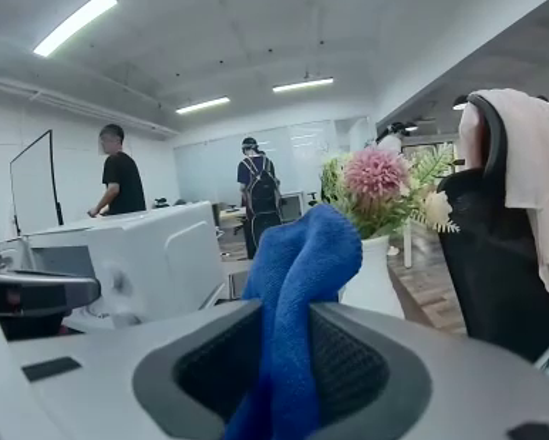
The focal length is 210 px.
Operator: Nearer to camera: the cloth seen at <288, 302>, or the surface at <224, 79>?
Robot: The cloth seen at <288, 302>
Operator: The surface at <236, 100> or the surface at <462, 47>, farther from camera?
Robot: The surface at <236, 100>
Operator: Which is closer to the camera if you compare the surface at <467, 188> and the surface at <428, 249>?
Robot: The surface at <467, 188>
Operator: How much extra depth does the surface at <443, 318> have over the surface at <198, 289>?
Robot: About 0.74 m
Operator: Give me the direct distance from the surface at <443, 318> to the cloth seen at <288, 302>.
Robot: About 1.70 m
Operator: Tell me how far it is between the surface at <467, 188> and the surface at <198, 289>.
Robot: About 0.54 m
